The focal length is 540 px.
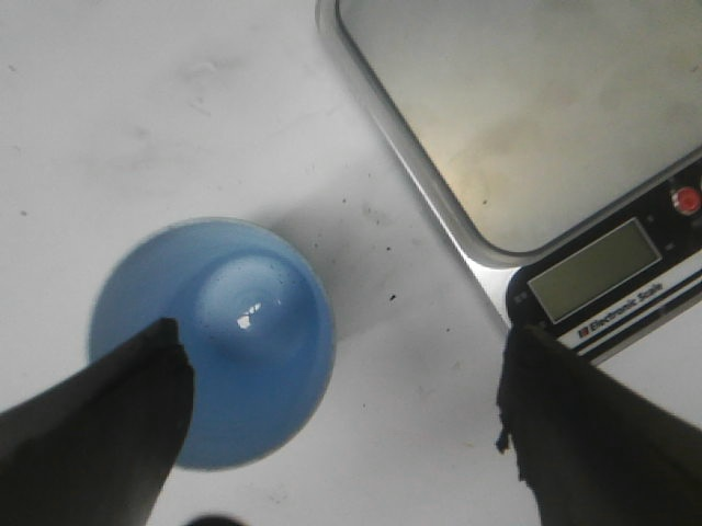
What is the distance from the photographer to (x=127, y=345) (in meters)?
0.095

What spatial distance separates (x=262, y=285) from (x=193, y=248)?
47 mm

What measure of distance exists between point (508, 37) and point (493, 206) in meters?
0.068

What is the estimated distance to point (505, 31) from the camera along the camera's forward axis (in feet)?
0.707

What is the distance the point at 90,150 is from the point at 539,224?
201 millimetres

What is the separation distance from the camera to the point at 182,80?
25.2 centimetres

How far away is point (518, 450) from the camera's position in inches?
4.31

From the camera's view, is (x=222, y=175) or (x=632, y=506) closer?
(x=632, y=506)

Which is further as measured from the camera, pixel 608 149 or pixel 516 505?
pixel 516 505

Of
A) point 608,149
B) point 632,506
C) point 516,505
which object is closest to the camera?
point 632,506

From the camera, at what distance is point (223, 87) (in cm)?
25.2

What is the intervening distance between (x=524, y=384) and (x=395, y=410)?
0.149m

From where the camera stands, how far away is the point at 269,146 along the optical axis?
0.250 m

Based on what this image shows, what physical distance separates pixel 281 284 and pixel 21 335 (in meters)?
0.119

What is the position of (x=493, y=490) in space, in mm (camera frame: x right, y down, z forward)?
(63, 112, 242)

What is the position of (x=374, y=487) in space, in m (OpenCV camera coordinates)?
(0.010, 0.111, 0.242)

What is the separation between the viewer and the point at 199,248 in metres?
0.211

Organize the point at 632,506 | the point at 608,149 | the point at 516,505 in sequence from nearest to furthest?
1. the point at 632,506
2. the point at 608,149
3. the point at 516,505

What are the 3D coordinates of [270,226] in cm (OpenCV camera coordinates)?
(-3.8, -0.6, 25.0)

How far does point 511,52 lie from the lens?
215mm

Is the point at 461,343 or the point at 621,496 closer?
the point at 621,496

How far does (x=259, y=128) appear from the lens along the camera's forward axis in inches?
9.86

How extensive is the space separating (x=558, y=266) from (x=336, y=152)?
110 millimetres
